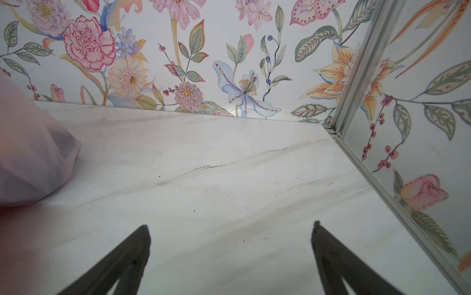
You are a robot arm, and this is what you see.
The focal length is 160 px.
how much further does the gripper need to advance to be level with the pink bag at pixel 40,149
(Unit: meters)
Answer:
Roughly 0.125 meters
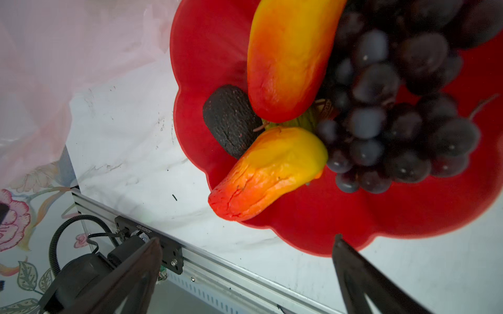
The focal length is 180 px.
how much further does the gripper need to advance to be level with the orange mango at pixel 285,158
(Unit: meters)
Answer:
Roughly 0.034 meters
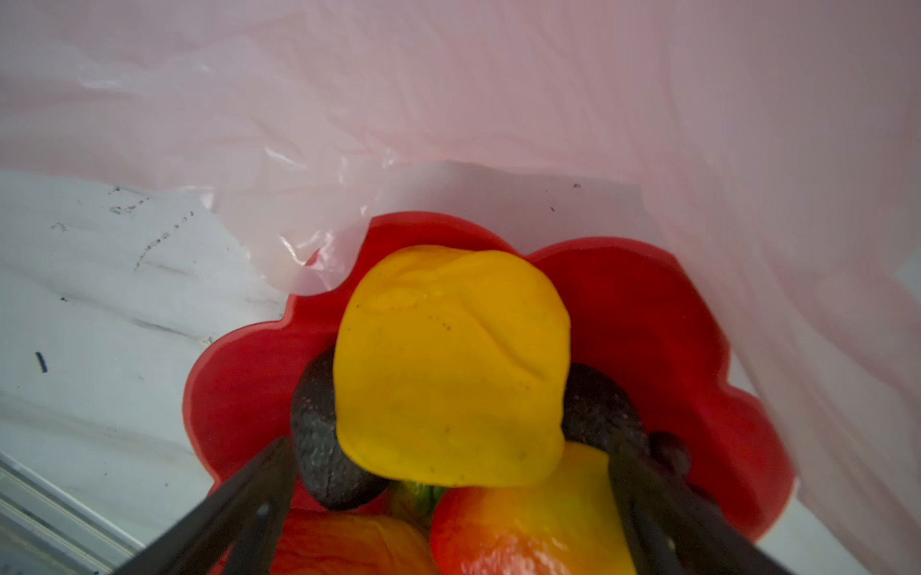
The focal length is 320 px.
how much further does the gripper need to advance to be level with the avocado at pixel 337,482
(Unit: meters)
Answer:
Roughly 0.022 meters
